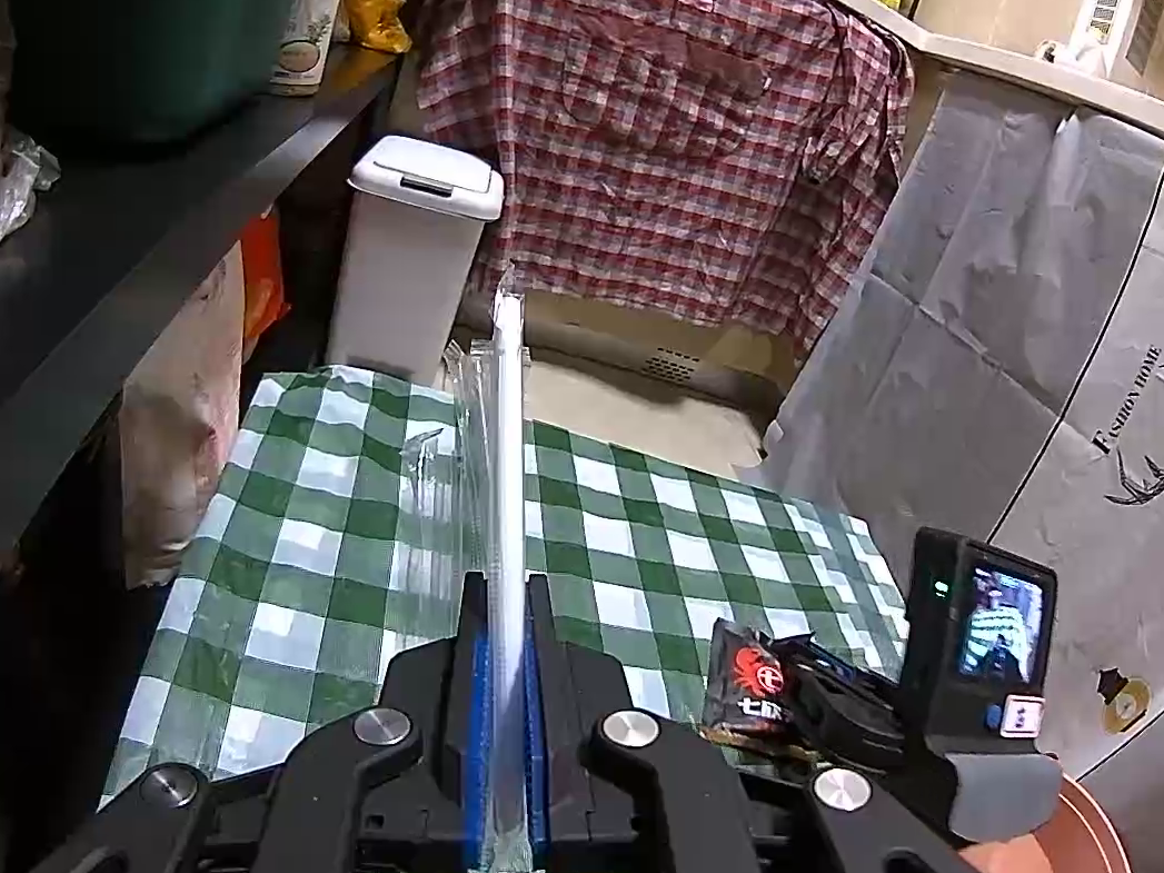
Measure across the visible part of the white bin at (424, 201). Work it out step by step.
True size ≈ 16.4 cm
Edges: (345, 244), (468, 270)
Apparent size = √((468 - 345)² + (270 - 244)²) = 126 px
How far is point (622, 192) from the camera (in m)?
1.03
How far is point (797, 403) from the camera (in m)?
1.14
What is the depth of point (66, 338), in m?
0.17
